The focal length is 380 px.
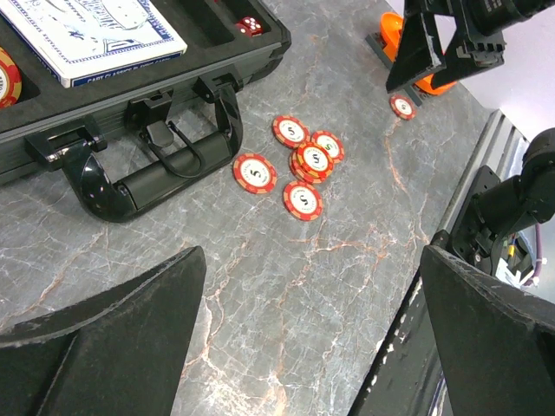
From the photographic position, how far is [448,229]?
42.2 cm

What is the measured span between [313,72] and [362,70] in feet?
0.30

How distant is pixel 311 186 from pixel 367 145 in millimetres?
114

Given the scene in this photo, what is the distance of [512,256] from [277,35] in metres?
0.40

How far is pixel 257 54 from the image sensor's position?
323 mm

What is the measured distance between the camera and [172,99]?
0.28 m

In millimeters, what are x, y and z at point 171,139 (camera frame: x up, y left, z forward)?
(49, 75, 278)

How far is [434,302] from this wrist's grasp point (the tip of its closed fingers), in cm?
4.9

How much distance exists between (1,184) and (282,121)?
8.85 inches

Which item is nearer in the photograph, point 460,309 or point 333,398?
point 460,309

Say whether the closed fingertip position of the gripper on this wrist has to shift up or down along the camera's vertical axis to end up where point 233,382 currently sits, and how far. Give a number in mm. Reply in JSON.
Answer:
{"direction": "down", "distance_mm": 94}

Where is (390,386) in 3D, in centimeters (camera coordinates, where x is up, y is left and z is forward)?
(-14.5, -9.2, 29.5)

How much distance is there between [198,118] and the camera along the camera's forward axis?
32.9 centimetres

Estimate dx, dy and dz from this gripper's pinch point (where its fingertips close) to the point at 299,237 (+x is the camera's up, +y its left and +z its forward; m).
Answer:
(-0.006, -0.005, 0.172)

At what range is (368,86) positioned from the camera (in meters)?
0.48

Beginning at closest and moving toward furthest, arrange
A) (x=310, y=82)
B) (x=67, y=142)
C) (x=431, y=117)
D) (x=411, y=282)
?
1. (x=67, y=142)
2. (x=411, y=282)
3. (x=310, y=82)
4. (x=431, y=117)

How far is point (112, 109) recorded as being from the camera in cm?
24.2

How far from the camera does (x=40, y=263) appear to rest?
0.23 meters

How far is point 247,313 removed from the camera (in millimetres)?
272

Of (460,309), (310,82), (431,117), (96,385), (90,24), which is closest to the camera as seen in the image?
(96,385)

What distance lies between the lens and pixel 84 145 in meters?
0.23

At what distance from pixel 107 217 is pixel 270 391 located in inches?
6.13

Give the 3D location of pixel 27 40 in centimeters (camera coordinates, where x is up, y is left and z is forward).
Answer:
(9.5, 14.0, 22.6)

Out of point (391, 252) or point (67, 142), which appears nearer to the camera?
point (67, 142)

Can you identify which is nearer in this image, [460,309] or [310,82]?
[460,309]

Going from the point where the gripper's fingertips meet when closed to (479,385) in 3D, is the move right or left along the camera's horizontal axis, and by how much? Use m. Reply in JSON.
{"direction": "right", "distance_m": 0.038}

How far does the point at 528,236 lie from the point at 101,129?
21.25 inches
